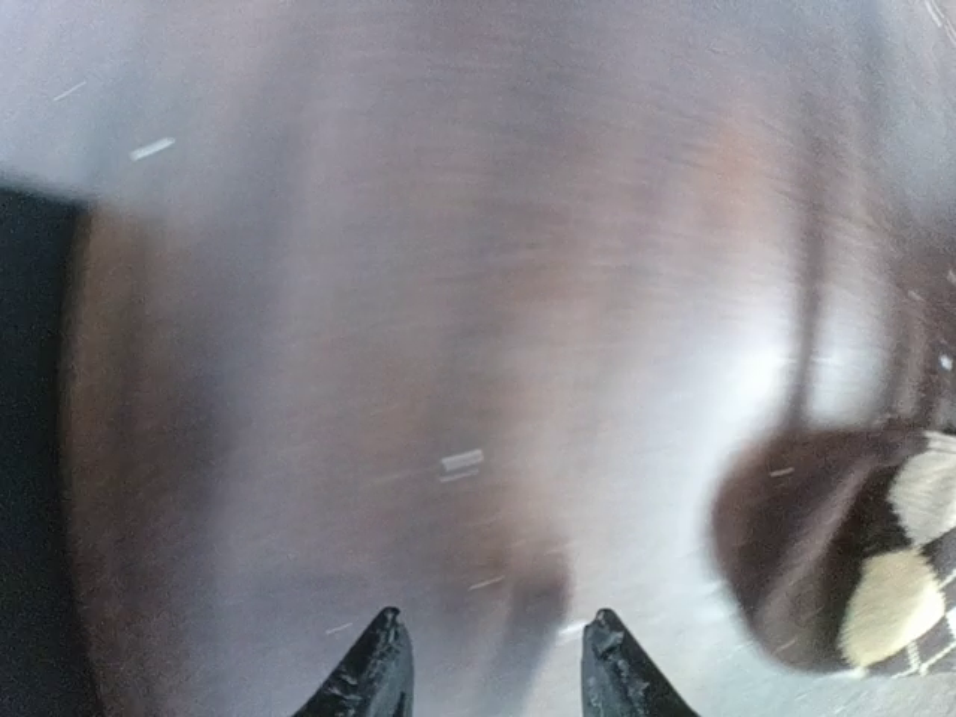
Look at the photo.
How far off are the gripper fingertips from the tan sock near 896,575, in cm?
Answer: 10.8 centimetres, roughly.
